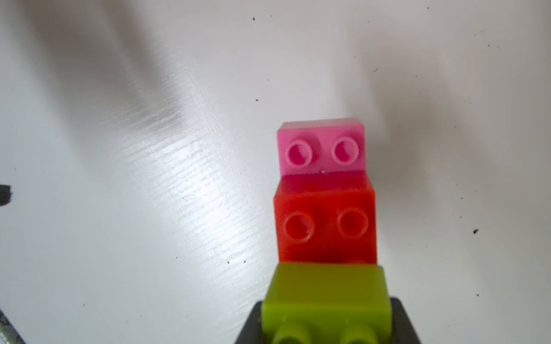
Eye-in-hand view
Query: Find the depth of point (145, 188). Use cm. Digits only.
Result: 22.8
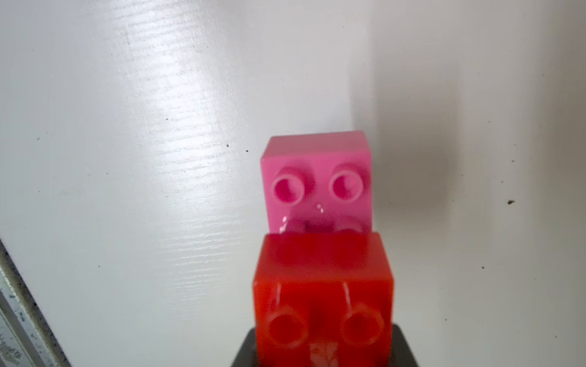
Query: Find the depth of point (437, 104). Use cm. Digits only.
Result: 17.9
